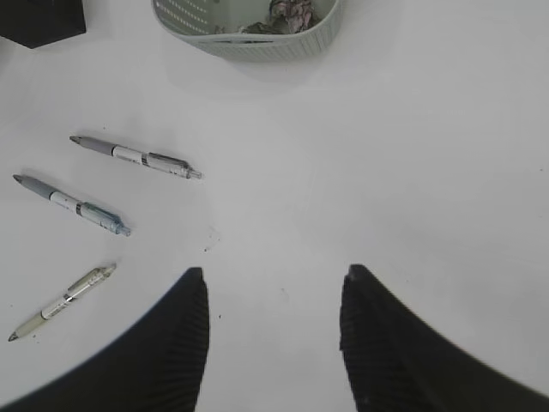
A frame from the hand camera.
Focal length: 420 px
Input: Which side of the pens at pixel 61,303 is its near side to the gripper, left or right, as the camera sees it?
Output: right
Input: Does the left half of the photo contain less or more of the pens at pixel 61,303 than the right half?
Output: more
